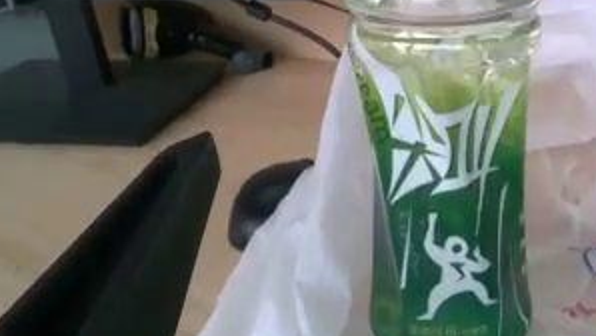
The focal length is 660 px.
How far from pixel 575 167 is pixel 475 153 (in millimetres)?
203

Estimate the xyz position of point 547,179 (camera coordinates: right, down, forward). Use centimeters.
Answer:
(15.5, 0.7, 38.8)

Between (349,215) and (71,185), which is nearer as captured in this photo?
(349,215)

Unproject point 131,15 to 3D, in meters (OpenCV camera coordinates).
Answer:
(-0.171, -0.161, 0.737)

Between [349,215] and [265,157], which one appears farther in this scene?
[265,157]

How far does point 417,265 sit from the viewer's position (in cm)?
24.3

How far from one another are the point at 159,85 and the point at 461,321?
0.469m

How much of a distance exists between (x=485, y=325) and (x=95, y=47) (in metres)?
0.507

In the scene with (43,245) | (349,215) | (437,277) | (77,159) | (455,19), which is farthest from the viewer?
(77,159)

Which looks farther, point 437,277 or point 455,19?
point 437,277

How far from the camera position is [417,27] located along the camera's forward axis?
0.193 meters

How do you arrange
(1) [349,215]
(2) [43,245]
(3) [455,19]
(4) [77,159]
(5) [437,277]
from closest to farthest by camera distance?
(3) [455,19] → (5) [437,277] → (1) [349,215] → (2) [43,245] → (4) [77,159]

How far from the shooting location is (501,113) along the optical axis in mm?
210

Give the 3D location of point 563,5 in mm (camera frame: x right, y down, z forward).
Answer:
(146, -91, 342)

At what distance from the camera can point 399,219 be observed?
0.778ft

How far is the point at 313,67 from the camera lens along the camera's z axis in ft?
2.258

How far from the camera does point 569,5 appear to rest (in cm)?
34.0

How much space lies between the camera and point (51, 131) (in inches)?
23.49

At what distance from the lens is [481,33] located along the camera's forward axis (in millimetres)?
190

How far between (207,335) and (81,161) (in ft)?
1.089

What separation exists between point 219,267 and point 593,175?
0.762 feet

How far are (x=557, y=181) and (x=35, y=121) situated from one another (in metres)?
0.456

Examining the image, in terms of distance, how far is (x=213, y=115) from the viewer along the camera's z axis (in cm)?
60.7
